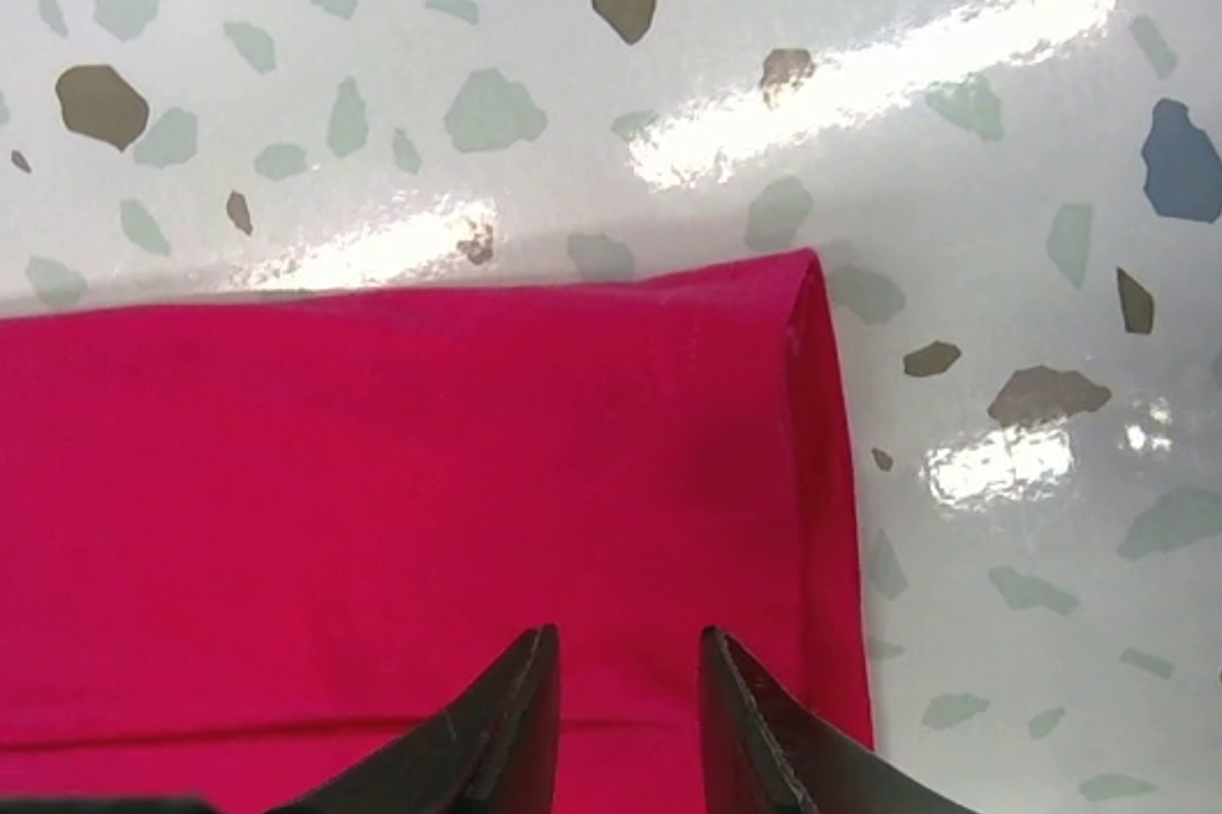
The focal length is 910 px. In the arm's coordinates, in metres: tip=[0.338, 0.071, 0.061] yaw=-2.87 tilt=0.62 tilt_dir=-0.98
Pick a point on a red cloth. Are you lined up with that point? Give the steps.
Red cloth: pixel (195, 549)
Spot straight below the gripper: (672, 570)
Gap right in the picture ≈ -0.118 m
Gap up in the picture ≈ -0.005 m, after correcting for the viewing angle (in raw pixels, the point is above the landing spot)
Picture right, in the arm's axes = (cos(yaw), sin(yaw)) = (cos(-2.87), sin(-2.87)) = (-0.963, -0.268)
Picture up, in the arm's axes = (-sin(yaw), cos(yaw)) = (0.268, -0.963)
Move = gap right * picture right + gap up * picture up = -0.118 * (-0.963, -0.268) + (-0.005) * (0.268, -0.963) = (0.112, 0.036) m
Goal = tip + move = (0.338, 0.071) + (0.112, 0.036) = (0.450, 0.107) m
Distance to move = sqrt(0.112^2 + 0.036^2) = 0.118 m
Lined up (within 0.02 m)? 0.118 >= 0.02, so no
